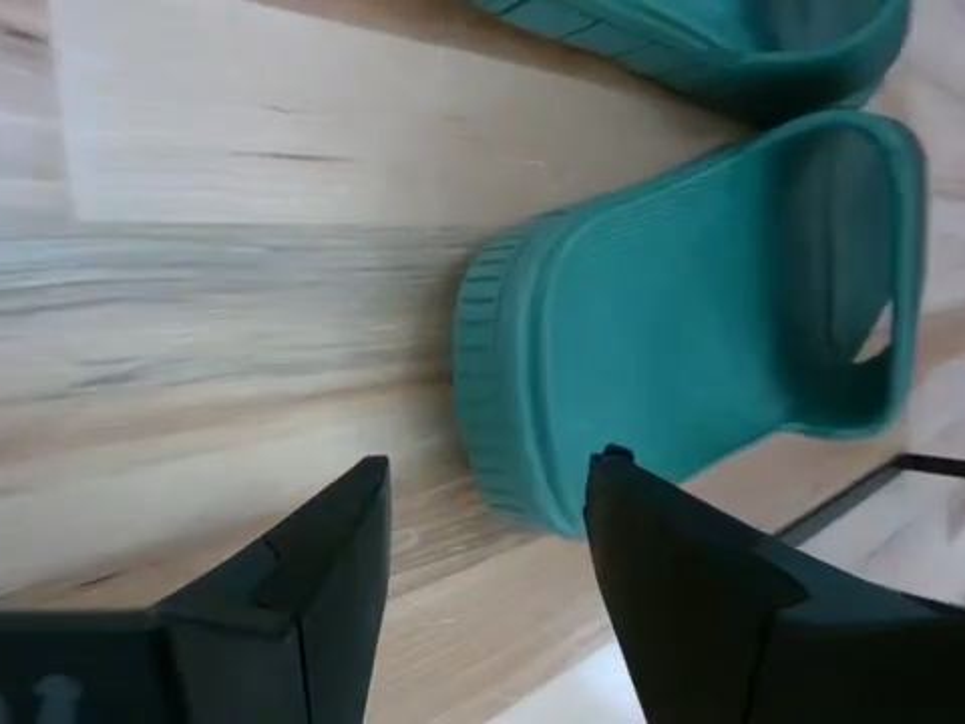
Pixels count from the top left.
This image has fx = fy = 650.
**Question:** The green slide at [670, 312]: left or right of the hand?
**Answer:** Right

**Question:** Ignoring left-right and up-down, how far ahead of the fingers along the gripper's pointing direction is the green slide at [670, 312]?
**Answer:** 0.082 m

